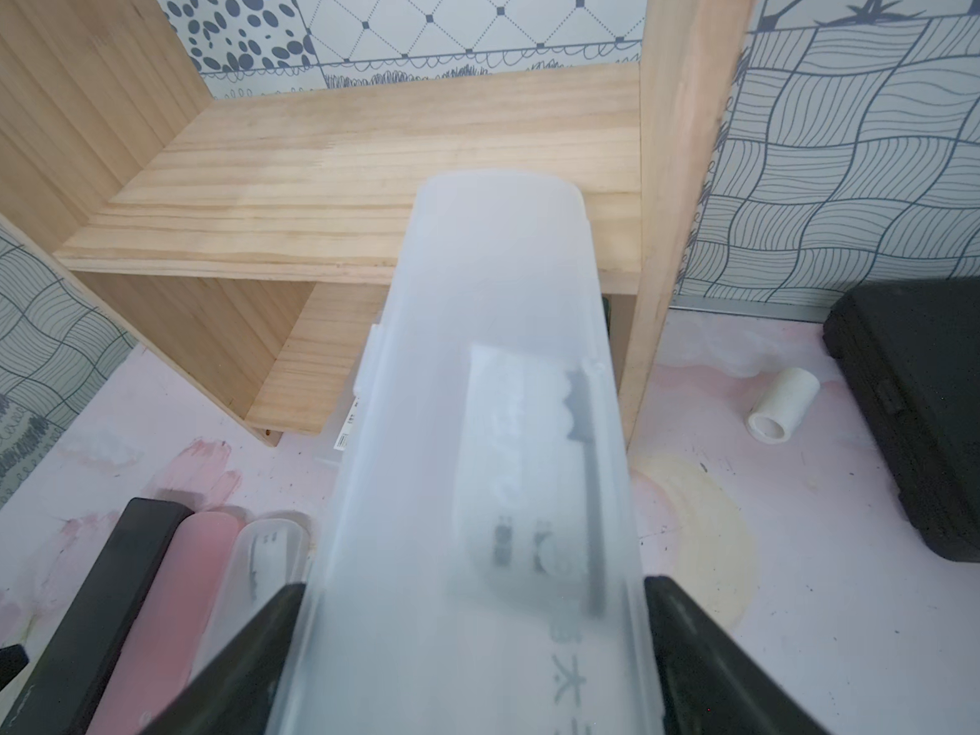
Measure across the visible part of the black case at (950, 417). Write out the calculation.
True span: about 24.3 cm
Edges: (950, 280), (950, 558)
Span in the image = 558 - 280 = 278 px
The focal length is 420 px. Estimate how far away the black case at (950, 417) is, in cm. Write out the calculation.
Depth = focal length * true span / span in the image = 420 * 24.3 / 278 = 36.7 cm
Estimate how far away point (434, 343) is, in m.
0.145
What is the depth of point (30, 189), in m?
0.268
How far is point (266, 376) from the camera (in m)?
0.483
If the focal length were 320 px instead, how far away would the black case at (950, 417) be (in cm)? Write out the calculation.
Depth = focal length * true span / span in the image = 320 * 24.3 / 278 = 28.0 cm
